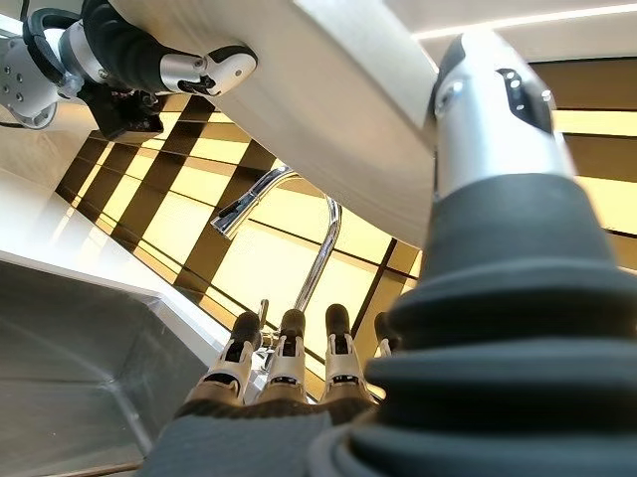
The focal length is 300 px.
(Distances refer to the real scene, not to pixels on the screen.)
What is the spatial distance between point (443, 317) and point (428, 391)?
13mm

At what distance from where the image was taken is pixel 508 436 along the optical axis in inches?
1.65

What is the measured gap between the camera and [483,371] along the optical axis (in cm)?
4.6

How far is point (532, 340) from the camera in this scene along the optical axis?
4.7 centimetres

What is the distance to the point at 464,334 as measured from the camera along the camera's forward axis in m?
0.054

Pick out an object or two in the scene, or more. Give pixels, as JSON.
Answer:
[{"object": "plate", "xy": [328, 110]}]

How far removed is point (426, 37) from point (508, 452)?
25.67 inches

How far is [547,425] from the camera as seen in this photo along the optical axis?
0.134ft

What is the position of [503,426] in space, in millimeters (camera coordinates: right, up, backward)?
(27, -26, -43)

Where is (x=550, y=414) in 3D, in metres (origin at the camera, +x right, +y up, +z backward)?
(0.032, -0.023, -0.041)

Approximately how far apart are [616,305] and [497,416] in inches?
0.99

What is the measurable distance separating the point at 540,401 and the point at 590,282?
0.066ft

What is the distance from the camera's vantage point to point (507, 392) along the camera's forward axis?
4.3cm

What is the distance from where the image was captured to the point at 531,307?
48 millimetres

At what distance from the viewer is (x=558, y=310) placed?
4.7 cm
